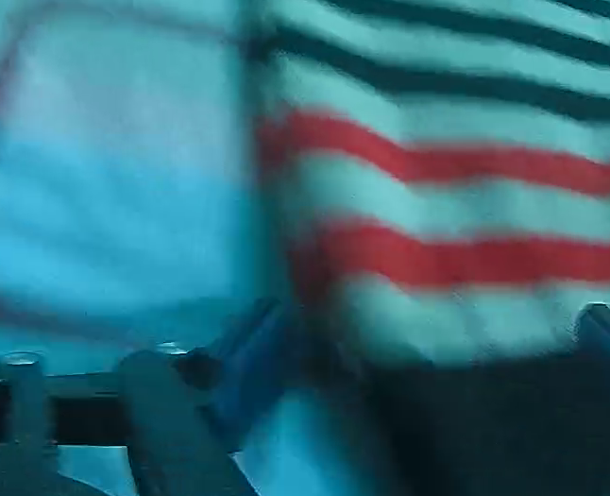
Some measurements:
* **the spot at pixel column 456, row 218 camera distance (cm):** 20
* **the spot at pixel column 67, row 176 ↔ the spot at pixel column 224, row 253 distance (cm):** 4
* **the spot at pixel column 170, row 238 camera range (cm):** 17
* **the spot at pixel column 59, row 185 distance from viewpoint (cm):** 17
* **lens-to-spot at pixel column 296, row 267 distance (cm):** 18
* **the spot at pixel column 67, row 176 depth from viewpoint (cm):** 17
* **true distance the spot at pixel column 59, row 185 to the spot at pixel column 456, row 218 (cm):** 11
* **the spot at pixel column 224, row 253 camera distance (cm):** 17
